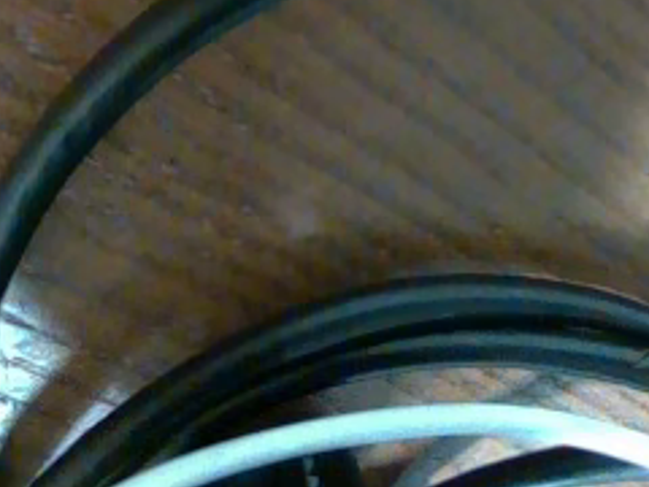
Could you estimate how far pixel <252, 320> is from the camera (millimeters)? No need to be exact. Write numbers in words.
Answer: eighty-six millimetres
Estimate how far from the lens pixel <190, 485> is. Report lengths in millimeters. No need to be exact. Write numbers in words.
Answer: eighty millimetres
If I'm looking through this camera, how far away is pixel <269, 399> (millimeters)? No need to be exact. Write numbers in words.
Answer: eighty-four millimetres
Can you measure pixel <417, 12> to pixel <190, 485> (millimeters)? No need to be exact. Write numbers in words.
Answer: forty-six millimetres
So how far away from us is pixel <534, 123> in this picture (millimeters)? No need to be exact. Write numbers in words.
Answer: eighty-two millimetres
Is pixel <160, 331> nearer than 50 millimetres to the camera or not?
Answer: no
